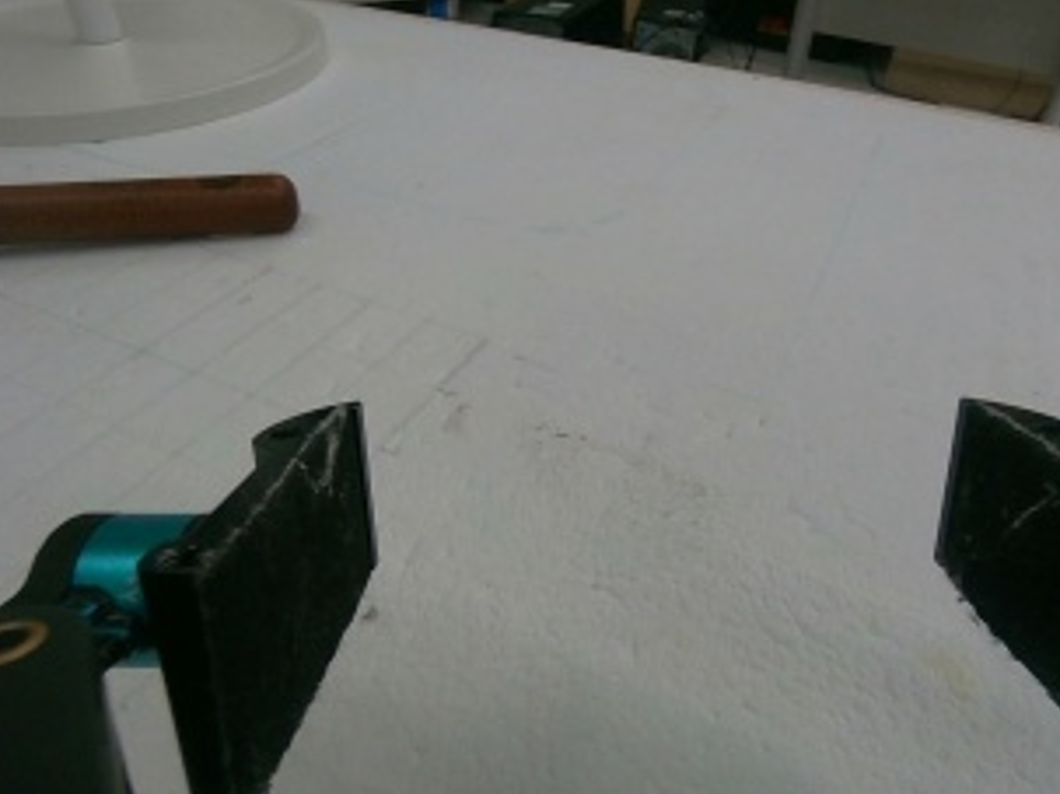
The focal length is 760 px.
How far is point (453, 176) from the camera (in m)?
0.285
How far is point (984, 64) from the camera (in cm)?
158.0
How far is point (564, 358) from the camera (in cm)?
20.2
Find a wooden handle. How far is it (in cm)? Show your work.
Pixel: (173, 208)
Edge pixels: (65, 183), (67, 238)
Apparent size = sqrt((67 - 65)^2 + (238 - 183)^2) = 55 px
True size ≈ 1.7 cm
Distance = focal length * true size / apparent size = 760 * 1.7 / 55 = 23.5 cm
